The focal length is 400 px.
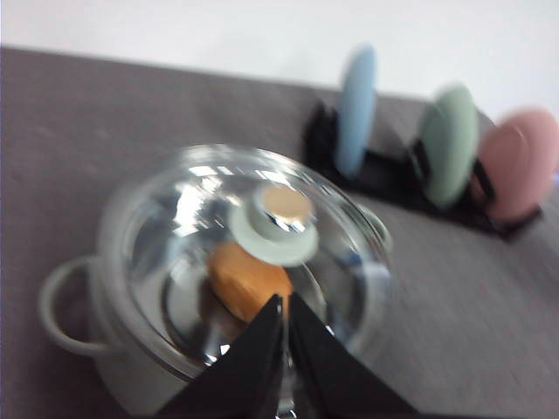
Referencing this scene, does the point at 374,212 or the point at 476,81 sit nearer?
the point at 374,212

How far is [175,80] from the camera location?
71.3 cm

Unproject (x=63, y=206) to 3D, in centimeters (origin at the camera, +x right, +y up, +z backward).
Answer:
(-26.1, 0.3, -45.7)

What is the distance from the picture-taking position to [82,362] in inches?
14.05

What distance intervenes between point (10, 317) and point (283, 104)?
1.895 feet

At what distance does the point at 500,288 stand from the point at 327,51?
1.829 feet

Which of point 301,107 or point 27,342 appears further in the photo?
point 301,107

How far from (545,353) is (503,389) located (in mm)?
120

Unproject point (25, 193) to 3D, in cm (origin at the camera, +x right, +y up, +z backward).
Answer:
(-30.0, 1.8, -45.2)

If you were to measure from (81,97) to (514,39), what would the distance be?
0.98 m

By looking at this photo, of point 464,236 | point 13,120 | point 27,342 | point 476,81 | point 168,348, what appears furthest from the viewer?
point 476,81

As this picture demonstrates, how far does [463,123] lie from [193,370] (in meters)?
0.49

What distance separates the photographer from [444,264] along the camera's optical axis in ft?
2.04

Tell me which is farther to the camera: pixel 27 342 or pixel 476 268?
pixel 476 268

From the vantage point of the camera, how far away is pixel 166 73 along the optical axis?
71.8 centimetres

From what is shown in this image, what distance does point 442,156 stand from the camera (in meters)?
0.61

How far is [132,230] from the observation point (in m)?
0.32

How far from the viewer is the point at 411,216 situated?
678 mm

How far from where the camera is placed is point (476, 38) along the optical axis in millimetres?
944

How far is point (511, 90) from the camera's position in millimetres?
1118

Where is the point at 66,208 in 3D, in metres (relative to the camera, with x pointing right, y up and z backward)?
(-0.256, 0.001, -0.457)

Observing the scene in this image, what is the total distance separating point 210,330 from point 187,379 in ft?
0.45

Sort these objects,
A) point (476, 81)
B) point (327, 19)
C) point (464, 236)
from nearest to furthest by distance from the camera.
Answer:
1. point (464, 236)
2. point (327, 19)
3. point (476, 81)
